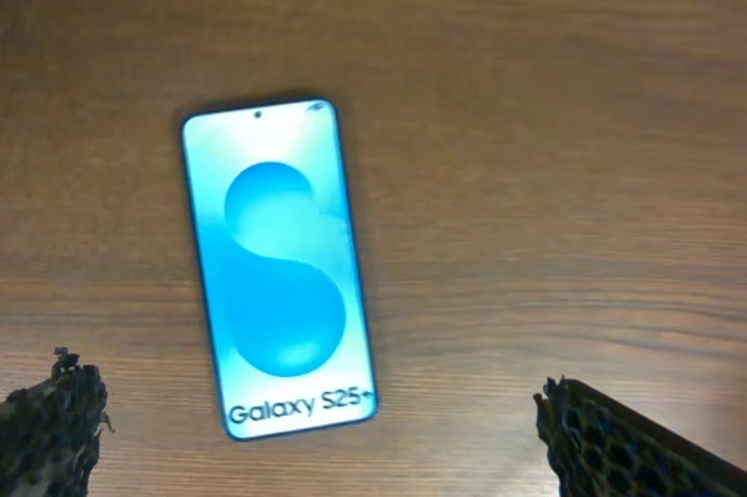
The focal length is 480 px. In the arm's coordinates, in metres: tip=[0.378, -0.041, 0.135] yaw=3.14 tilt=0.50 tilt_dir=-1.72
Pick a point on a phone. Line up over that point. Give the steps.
Phone: pixel (269, 207)
Where the gripper would land: (309, 313)
Error right in the picture ≈ -0.019 m
Error up in the picture ≈ 0.050 m
Picture right, in the arm's axes = (cos(yaw), sin(yaw)) = (cos(3.14), sin(3.14)) = (-1.000, 0.002)
Picture up, in the arm's axes = (-sin(yaw), cos(yaw)) = (-0.002, -1.000)
Move = error right · picture right + error up · picture up = -0.019 · (-1.000, 0.002) + 0.050 · (-0.002, -1.000) = (0.019, -0.050) m
New position = tip + move = (0.378, -0.041) + (0.019, -0.050) = (0.397, -0.091) m
Distance to move = √(0.019² + (-0.050)²) = 0.053 m
Lined up to begin with (within 0.02 m)? 0.053 ≥ 0.02, so no
